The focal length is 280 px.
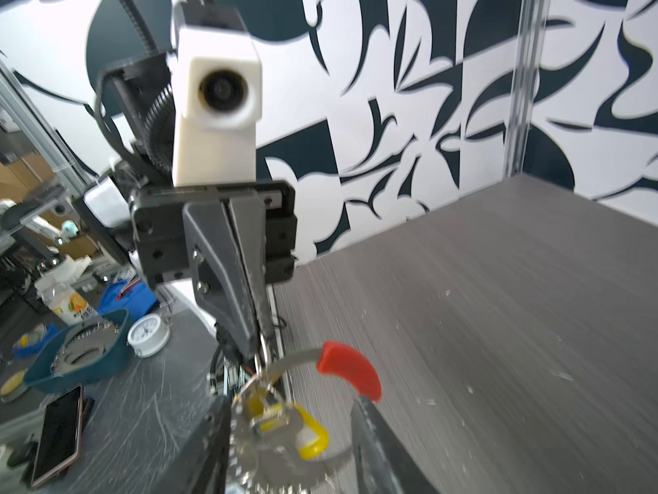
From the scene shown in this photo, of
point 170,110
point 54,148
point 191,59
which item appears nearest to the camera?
point 191,59

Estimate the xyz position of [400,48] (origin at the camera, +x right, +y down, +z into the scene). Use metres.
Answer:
(0.147, -0.397, 0.622)

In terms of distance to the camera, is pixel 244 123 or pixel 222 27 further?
pixel 244 123

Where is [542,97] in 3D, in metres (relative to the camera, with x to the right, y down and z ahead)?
(0.490, -0.326, 0.724)

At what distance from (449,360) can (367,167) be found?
462 millimetres

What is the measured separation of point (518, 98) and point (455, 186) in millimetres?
227

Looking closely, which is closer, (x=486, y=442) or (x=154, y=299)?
(x=486, y=442)

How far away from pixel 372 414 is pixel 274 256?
13.4 cm

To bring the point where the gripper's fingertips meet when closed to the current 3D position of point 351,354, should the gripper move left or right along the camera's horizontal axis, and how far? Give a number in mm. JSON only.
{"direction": "right", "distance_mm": 24}

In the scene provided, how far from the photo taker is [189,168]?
0.15m

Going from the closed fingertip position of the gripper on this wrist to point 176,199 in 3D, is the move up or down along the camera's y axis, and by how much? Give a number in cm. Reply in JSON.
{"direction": "up", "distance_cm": 7.6}

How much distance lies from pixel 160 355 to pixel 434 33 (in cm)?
90.3

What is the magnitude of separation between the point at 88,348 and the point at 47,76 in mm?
559

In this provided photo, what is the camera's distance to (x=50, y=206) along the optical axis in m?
0.54

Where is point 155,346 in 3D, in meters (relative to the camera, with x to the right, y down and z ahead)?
(-0.410, 0.219, 0.599)

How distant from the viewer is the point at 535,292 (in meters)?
0.53

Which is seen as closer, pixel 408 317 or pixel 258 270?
pixel 258 270

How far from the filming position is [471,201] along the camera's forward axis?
30.21 inches

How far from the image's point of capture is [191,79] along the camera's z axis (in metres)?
0.11

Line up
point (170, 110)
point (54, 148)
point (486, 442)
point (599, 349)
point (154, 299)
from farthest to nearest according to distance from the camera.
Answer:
1. point (154, 299)
2. point (54, 148)
3. point (599, 349)
4. point (486, 442)
5. point (170, 110)

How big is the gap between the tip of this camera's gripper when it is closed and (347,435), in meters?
0.38

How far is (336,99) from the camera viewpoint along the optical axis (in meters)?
0.63

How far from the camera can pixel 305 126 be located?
25.06 inches

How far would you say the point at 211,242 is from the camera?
0.429ft

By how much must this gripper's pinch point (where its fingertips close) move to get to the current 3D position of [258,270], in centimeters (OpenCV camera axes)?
(-2.1, -4.1, 3.8)

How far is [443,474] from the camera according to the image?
362 mm

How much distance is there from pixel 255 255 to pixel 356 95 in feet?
1.99
